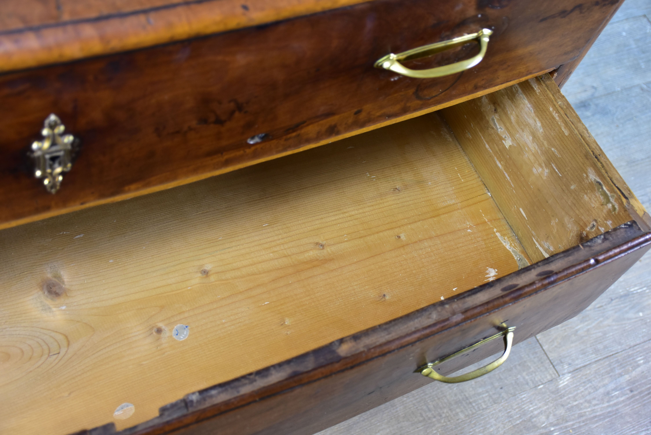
What's the camera depth reading for the ornate key plate seen at 53,153 (metres)? Just the number.

0.576

How far does the brass drawer handle seen at 435,49 lie from the point of view of this shot (metres)? Just the number.

0.685

Point 86,102 — depth (metres)? Just the number.

0.566

If you measured straight from the ornate key plate seen at 53,153 to the brass drawer handle seen at 435,49 with a ruler, what would you get (metres)? Just the number.

0.353

need distance point 124,224 to point 86,102
(Unit: metres) Just the number.

0.331

Work out how far point 124,224 is from the camera's viewpoint. (Unit: metres) Just the number.

0.877

i need the depth for point 302,192
(Unit: metres) Just the number.

0.939

